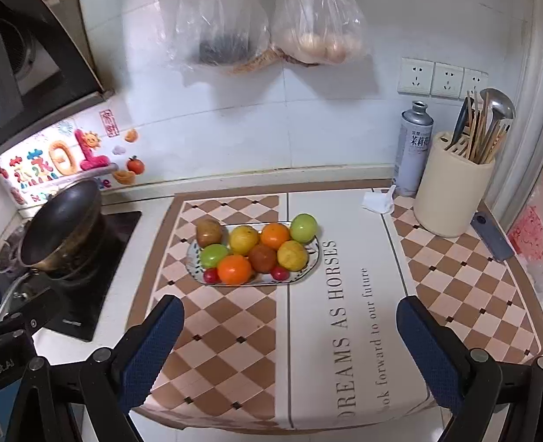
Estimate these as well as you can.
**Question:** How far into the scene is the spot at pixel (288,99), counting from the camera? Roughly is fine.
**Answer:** Roughly 56 centimeters.

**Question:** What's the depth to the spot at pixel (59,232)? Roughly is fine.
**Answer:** Roughly 60 centimeters.

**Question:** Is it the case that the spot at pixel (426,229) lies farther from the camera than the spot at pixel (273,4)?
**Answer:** Yes.

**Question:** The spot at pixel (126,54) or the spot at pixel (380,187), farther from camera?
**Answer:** The spot at pixel (380,187).

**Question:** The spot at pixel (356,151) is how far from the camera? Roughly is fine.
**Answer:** Roughly 65 centimeters.

